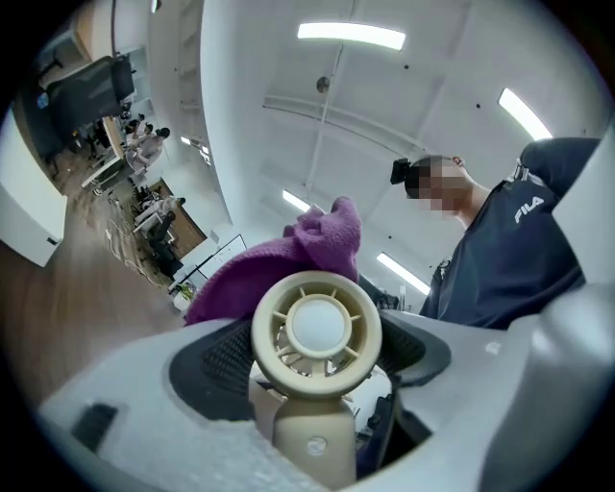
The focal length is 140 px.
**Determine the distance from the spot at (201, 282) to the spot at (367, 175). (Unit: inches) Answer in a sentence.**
Between the spot at (201, 282) and the spot at (367, 175), the distance is 141.4 inches.

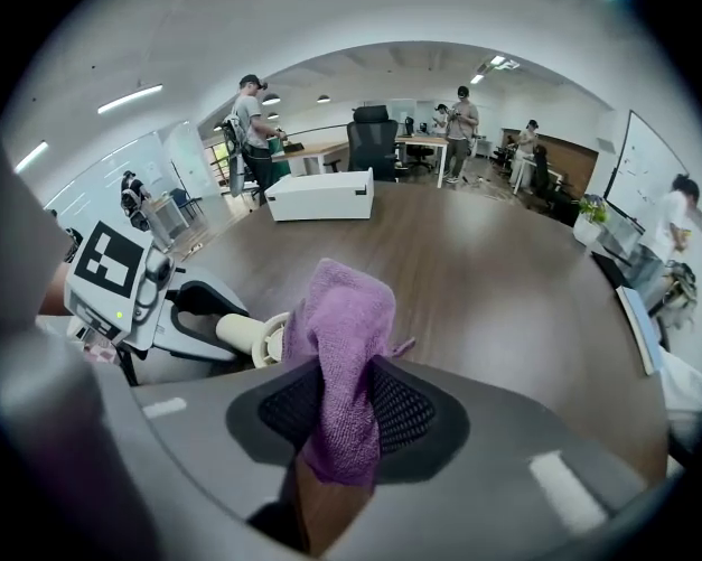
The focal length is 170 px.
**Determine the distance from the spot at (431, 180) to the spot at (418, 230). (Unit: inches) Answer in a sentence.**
Between the spot at (431, 180) and the spot at (418, 230), the distance is 123.0 inches.

